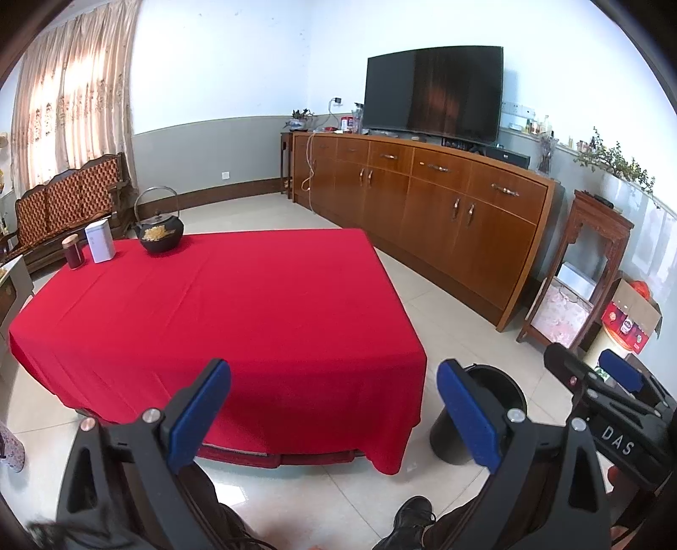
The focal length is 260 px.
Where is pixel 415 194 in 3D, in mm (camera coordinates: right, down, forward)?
(478, -529, 1342)

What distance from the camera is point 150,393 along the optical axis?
14.65 inches

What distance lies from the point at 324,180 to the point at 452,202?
4.010 ft

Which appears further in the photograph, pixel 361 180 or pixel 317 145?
pixel 317 145

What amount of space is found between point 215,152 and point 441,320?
108.09 inches

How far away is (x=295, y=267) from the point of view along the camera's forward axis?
1.949ft

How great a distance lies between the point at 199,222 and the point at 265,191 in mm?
1105

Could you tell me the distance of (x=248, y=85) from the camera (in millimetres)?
2150

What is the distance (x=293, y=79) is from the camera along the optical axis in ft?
7.720

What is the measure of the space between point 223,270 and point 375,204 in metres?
1.301

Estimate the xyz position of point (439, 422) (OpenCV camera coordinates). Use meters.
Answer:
(0.309, 0.383, 0.617)

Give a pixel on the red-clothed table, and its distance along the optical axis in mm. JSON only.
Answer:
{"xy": [237, 305], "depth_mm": 470}

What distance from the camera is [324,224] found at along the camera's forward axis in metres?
2.126

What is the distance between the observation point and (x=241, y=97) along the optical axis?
2.194 metres

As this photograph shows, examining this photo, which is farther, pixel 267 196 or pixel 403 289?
pixel 267 196

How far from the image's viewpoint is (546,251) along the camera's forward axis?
1.060 meters

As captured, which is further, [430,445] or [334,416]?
[430,445]

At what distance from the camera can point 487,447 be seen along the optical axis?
6.4 cm
